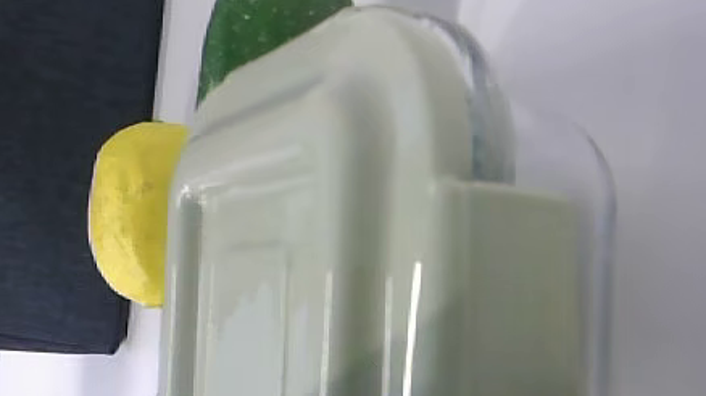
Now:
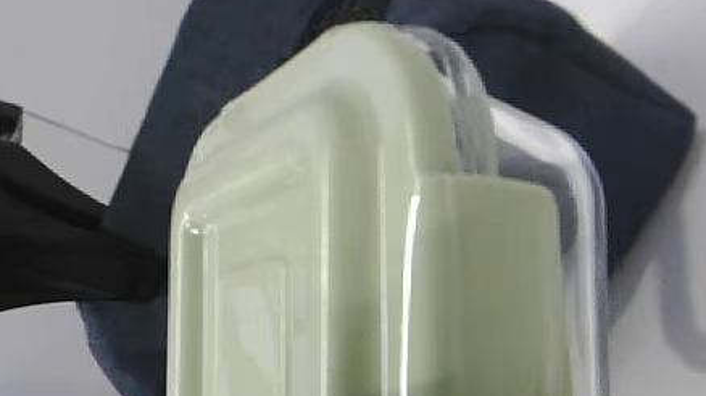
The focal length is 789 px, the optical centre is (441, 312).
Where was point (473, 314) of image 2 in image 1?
moved
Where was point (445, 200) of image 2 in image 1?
moved
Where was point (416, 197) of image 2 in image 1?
moved
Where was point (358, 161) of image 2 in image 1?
moved
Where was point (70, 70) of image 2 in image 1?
out of view
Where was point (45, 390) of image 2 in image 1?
out of view
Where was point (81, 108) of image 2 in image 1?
out of view
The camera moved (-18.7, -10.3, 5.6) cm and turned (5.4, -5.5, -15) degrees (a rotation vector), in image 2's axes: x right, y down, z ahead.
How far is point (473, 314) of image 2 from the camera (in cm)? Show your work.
In image 1: it moved, so can't triangulate
Estimated depth ≈ 9.6 cm
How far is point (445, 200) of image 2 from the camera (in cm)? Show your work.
In image 1: it moved, so can't triangulate
Estimated depth ≈ 9.7 cm
